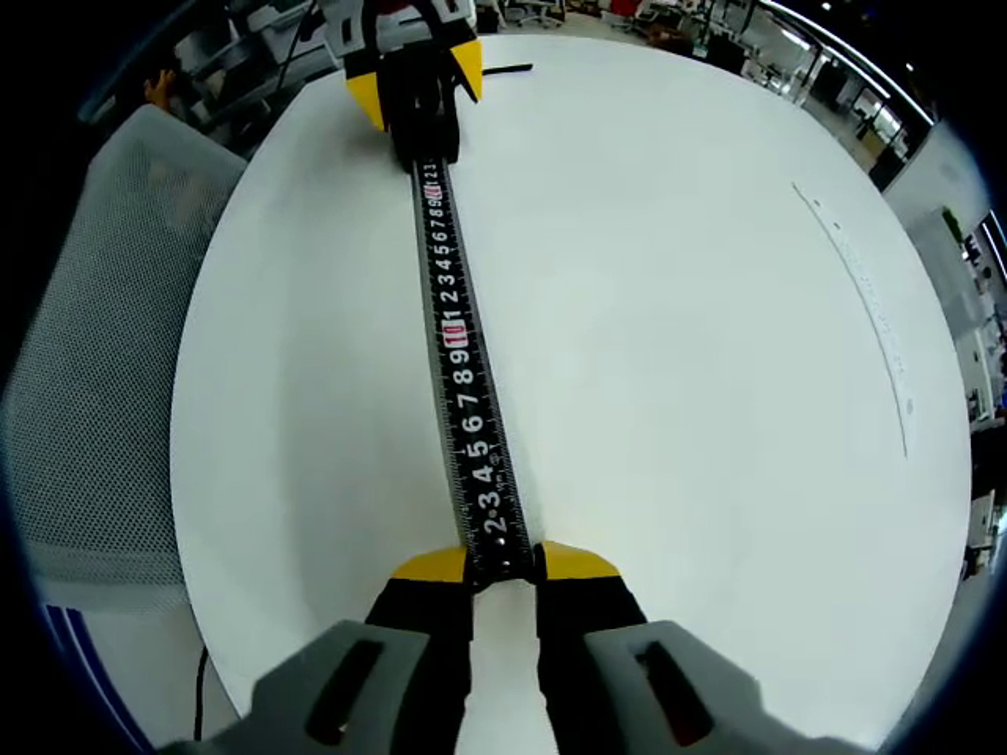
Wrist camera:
<question>Looking at the black tape measure, how wide is it?
A. 2.4 cm
B. 1.2 cm
C. 0.6 cm</question>
<answer>A. 2.4 cm</answer>
<question>Quick one: depth of the black tape measure?
A. 17.3 cm
B. 12.1 cm</question>
<answer>B. 12.1 cm</answer>
